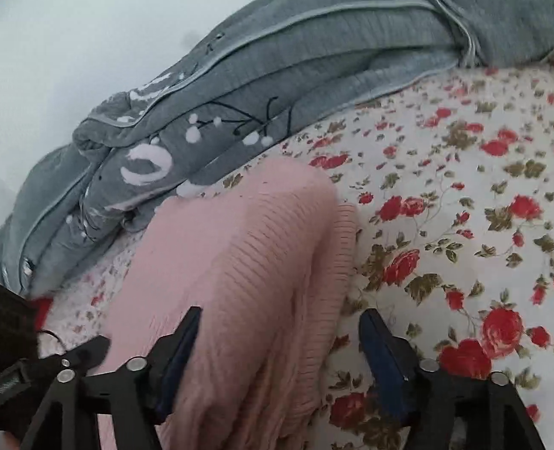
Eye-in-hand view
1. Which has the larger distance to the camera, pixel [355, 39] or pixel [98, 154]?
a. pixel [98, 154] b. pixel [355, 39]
a.
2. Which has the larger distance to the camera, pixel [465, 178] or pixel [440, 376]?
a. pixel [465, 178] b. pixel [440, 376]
a.
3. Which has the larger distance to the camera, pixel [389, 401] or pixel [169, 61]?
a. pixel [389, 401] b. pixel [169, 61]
b.
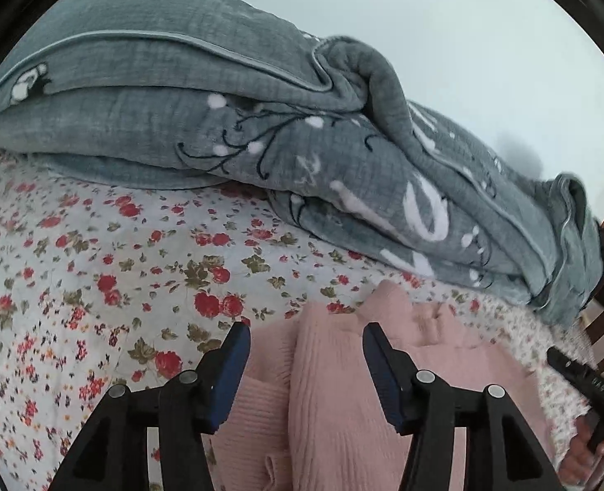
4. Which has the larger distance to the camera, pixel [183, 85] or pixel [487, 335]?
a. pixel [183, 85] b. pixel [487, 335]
b.
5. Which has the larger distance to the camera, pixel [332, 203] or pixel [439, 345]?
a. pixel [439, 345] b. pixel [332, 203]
b.
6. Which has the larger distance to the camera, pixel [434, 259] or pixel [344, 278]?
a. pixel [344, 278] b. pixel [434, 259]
b.
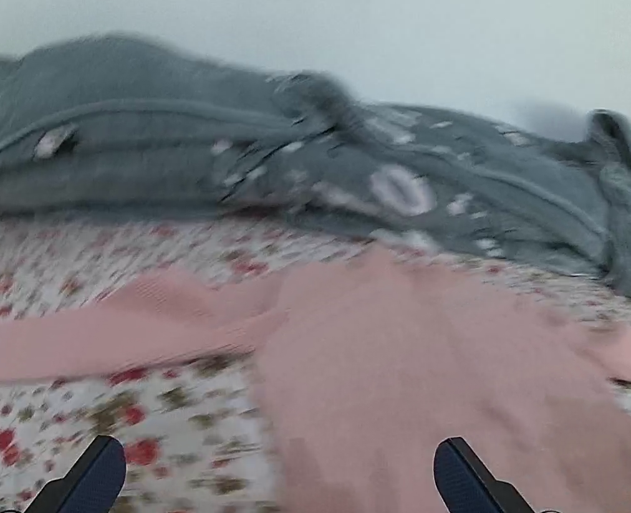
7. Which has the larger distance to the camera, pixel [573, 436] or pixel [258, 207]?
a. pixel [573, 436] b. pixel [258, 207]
b.
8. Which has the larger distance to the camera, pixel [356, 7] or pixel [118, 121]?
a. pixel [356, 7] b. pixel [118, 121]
a.
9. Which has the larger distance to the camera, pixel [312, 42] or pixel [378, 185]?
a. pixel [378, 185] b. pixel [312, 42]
b.
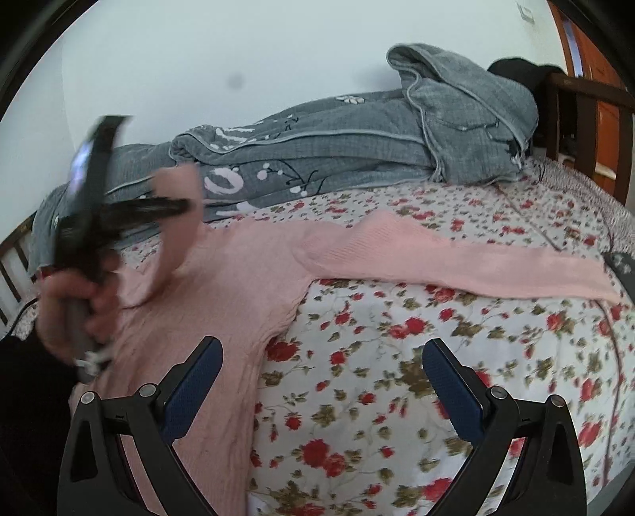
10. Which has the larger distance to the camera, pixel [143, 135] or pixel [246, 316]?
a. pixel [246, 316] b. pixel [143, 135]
b.
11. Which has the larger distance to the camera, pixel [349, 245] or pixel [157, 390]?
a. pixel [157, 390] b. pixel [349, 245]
b.
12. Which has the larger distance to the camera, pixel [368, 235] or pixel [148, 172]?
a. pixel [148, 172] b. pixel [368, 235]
a.
